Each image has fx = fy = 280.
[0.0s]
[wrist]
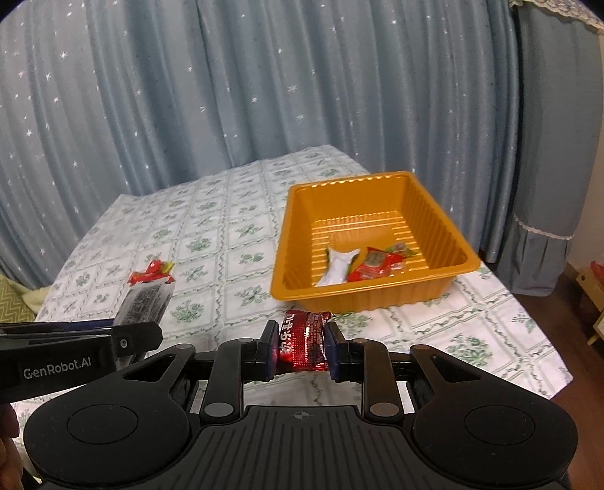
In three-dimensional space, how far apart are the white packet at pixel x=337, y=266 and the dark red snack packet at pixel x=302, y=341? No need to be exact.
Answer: Roughly 226 mm in a straight line.
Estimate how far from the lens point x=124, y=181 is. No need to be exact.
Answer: It's about 832 mm away.
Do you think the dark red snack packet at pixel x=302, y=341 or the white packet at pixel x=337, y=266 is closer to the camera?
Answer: The dark red snack packet, it seems.
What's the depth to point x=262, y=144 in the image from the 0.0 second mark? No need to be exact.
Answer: The camera is 914 mm from point x=262, y=144 in the image from the 0.0 second mark.
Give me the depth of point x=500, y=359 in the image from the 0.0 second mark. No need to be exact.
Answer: It's about 218 mm away.
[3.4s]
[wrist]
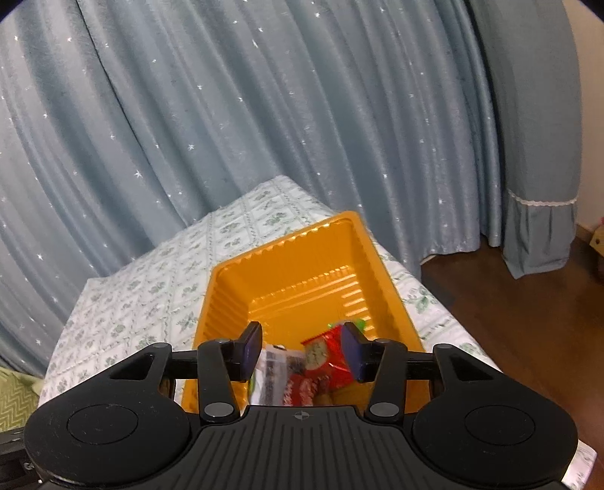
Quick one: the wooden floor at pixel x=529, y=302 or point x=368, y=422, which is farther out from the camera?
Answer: That's the wooden floor at pixel x=529, y=302.
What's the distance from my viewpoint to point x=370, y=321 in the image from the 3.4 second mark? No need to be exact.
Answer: 293 mm, roughly.
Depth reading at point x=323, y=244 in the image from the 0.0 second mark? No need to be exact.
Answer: Point x=323, y=244 in the image from the 0.0 second mark sits about 434 mm away.
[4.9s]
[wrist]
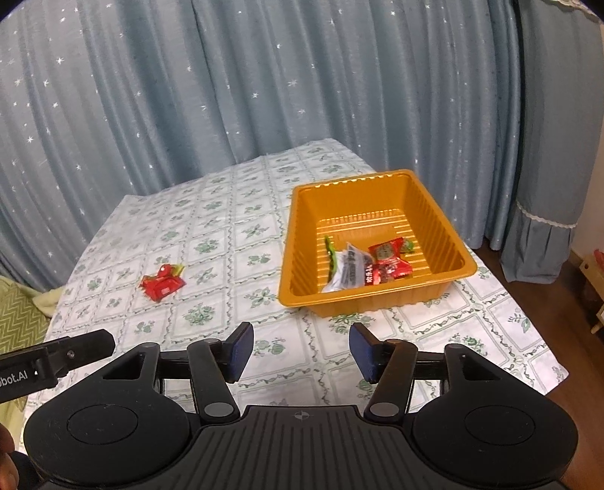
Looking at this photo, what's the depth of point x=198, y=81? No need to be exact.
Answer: 688 mm or so.
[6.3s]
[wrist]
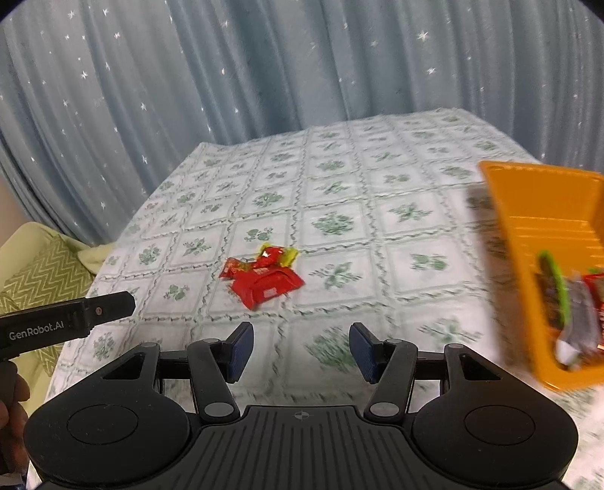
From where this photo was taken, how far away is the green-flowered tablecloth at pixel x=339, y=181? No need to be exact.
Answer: It's about 428 mm away.
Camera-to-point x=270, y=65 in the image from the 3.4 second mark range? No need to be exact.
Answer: Point x=270, y=65 in the image from the 3.4 second mark sits about 710 mm away.
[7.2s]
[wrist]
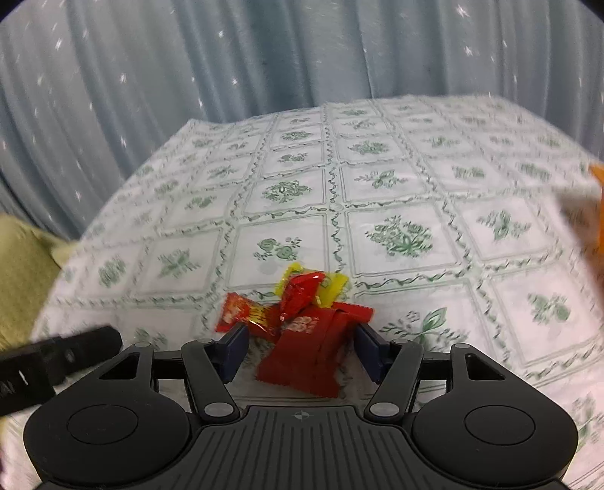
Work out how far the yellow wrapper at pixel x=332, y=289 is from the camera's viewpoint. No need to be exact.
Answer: I'd say 183 mm.
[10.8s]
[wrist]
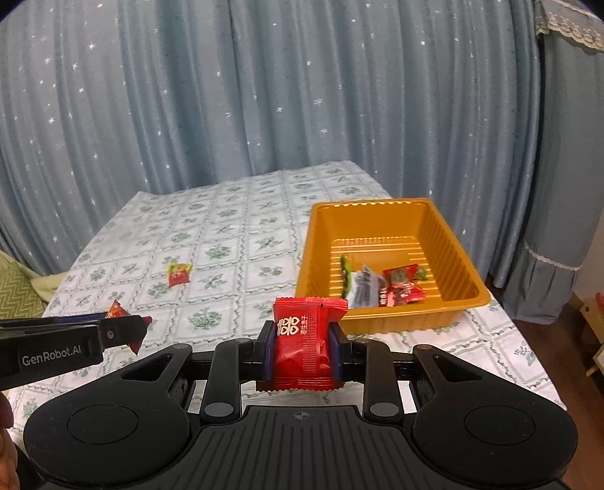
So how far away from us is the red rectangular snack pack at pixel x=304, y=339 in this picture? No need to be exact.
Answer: Approximately 128 mm.
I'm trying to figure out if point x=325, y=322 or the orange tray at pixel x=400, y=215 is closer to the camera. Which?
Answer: That's point x=325, y=322.
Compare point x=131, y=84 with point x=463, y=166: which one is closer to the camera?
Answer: It looks like point x=131, y=84 is nearer.
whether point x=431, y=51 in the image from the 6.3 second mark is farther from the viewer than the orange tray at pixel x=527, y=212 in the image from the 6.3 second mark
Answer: Yes
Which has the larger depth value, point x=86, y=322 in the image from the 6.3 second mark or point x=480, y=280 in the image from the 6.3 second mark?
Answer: Point x=480, y=280 in the image from the 6.3 second mark is farther.
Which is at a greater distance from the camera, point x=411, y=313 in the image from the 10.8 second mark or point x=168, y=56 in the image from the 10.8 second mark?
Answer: That's point x=168, y=56 in the image from the 10.8 second mark.
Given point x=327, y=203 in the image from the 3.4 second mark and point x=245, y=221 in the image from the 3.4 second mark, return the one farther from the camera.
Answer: Point x=327, y=203 in the image from the 3.4 second mark is farther.
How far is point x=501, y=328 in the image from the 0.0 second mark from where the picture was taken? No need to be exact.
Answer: Point x=501, y=328 in the image from the 0.0 second mark sits about 245 mm away.
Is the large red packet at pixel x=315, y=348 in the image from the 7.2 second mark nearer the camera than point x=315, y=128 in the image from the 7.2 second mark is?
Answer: Yes
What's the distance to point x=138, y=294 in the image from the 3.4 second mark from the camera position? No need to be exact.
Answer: 586 mm or so.
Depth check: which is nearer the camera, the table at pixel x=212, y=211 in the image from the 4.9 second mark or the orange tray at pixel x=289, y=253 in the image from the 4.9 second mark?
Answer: I'd say the orange tray.
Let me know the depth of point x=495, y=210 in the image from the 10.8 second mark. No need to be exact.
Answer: The camera is 1097 mm from point x=495, y=210 in the image from the 10.8 second mark.
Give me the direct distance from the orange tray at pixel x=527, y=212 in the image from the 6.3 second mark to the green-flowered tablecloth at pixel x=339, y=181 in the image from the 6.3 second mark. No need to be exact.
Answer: Best guess: 284 mm.
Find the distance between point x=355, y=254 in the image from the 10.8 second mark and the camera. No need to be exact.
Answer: Approximately 462 mm.
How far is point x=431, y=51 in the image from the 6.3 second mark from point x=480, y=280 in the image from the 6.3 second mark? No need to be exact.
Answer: I get 648 mm.
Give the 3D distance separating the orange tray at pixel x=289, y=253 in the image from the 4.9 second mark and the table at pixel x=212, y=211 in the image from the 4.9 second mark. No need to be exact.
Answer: 360 mm
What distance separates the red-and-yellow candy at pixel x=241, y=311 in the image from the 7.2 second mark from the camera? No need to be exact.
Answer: About 176 mm from the camera.
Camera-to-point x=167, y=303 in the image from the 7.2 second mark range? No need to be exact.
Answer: Point x=167, y=303 in the image from the 7.2 second mark sits about 219 mm away.
